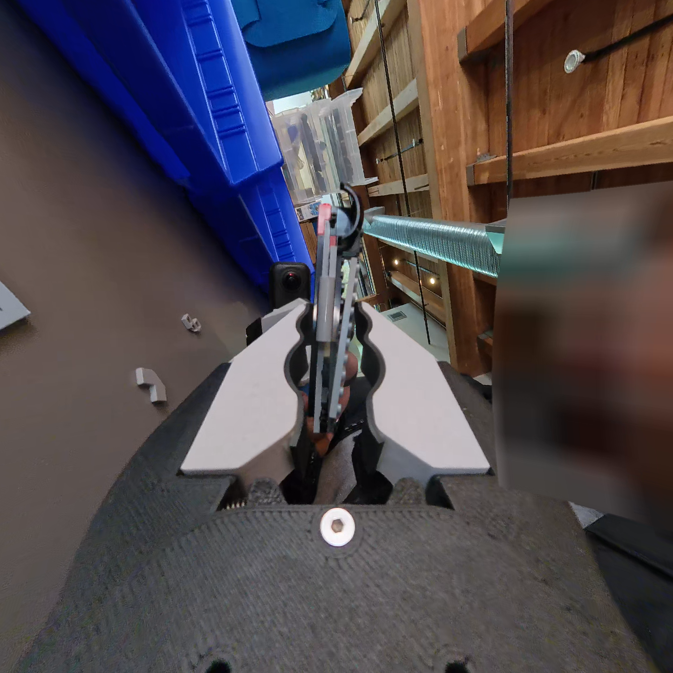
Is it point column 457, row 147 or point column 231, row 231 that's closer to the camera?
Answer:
Point column 231, row 231.
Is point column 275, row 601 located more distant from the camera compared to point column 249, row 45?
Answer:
Nope.
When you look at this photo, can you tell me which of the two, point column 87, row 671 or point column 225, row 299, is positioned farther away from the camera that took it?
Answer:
Point column 225, row 299.
